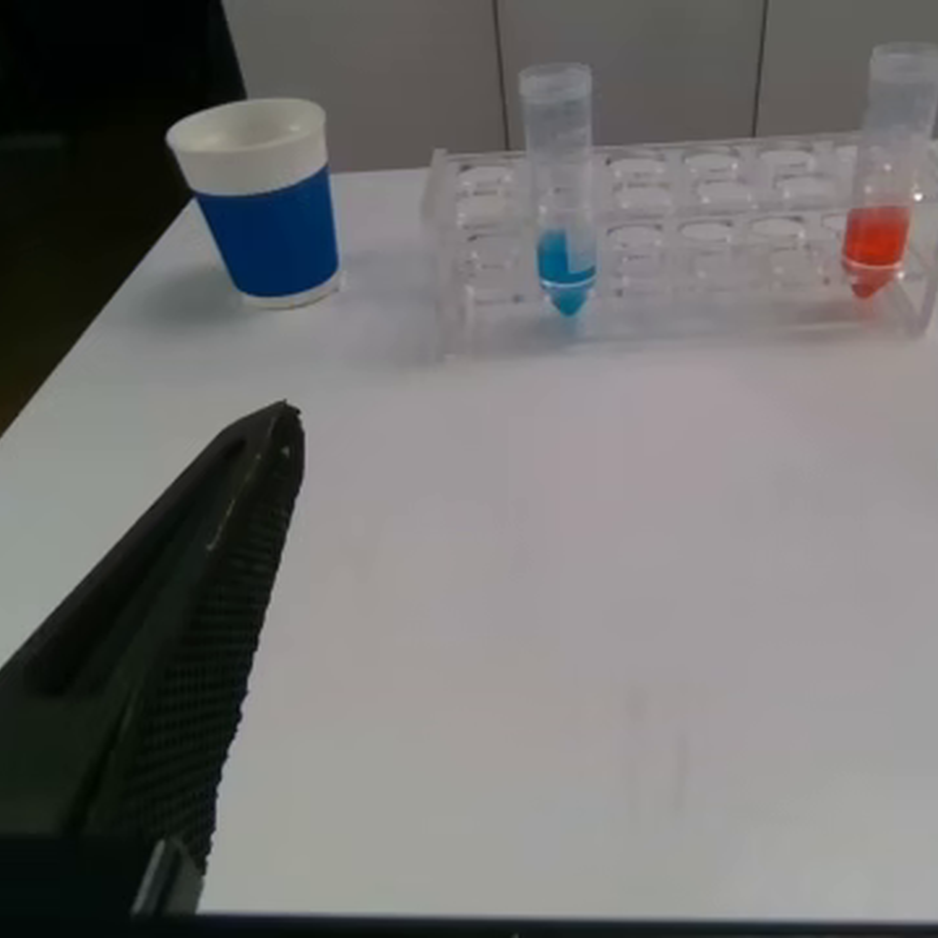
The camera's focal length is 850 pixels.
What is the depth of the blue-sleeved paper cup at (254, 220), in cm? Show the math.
Physical size: about 10.5 cm
Edges: (243, 103), (262, 303)
Size in the image = sqrt((262 - 243)^2 + (303 - 103)^2) = 201 px
Depth = focal length * physical size / size in the image = 850 * 10.5 / 201 = 44.4 cm
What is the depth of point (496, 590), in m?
0.302
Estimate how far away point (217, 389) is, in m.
0.408
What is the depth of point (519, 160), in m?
0.414
